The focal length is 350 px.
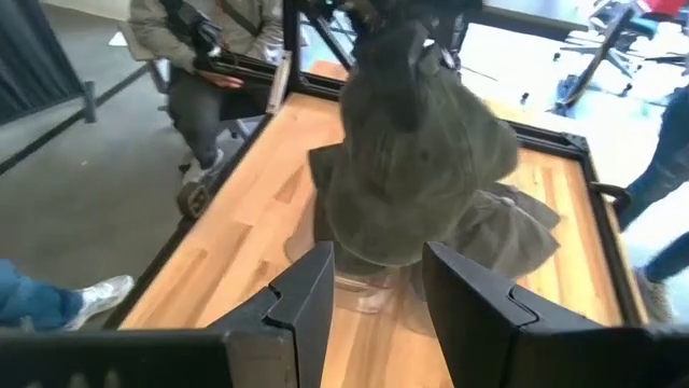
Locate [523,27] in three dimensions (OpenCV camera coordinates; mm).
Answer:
(545, -521, 1083)

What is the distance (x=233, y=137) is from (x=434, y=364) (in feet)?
6.007

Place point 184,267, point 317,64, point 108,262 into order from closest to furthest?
point 184,267 → point 317,64 → point 108,262

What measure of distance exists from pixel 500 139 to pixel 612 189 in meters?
0.616

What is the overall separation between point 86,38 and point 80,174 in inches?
64.48

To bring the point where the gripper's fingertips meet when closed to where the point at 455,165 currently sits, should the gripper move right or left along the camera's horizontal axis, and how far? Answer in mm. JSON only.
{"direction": "right", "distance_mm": 75}

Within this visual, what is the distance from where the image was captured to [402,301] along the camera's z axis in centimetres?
54.1

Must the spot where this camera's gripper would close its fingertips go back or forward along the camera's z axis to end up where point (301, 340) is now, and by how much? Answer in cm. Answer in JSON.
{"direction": "back", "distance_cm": 4.8}

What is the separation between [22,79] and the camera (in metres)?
1.871

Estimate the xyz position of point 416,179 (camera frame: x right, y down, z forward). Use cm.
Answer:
(5.5, -1.2, 29.2)

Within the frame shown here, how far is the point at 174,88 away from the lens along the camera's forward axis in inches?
58.89

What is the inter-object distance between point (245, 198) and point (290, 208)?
0.086 meters

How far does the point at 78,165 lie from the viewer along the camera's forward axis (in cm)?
181.0

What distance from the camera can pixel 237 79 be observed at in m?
0.953

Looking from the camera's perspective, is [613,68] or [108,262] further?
[613,68]

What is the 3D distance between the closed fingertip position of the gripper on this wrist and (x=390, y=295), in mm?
461

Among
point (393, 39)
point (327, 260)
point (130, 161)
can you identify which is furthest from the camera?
point (130, 161)

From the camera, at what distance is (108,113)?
6.960 ft

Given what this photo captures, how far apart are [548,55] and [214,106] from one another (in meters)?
2.907

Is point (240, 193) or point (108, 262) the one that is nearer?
point (240, 193)

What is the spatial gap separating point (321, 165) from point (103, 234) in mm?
1517

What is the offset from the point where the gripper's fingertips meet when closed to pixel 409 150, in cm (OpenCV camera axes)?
(3.8, -5.4, 17.8)

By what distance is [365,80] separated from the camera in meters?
0.284

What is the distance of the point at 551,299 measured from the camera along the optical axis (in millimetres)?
569

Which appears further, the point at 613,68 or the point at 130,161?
the point at 613,68

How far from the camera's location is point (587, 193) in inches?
29.57

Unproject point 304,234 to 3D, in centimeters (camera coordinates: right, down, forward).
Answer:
(-8.1, 7.2, 60.7)
